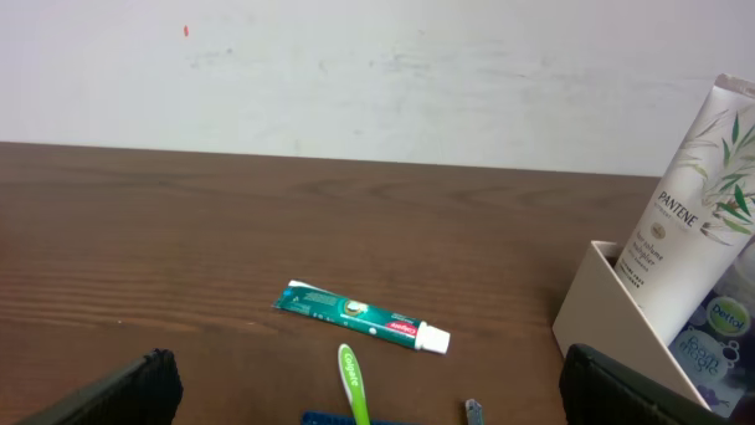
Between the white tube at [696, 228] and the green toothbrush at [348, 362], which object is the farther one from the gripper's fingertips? The white tube.
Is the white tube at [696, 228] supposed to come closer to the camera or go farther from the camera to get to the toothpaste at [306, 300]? Farther.
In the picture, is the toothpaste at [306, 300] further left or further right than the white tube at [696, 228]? Left.
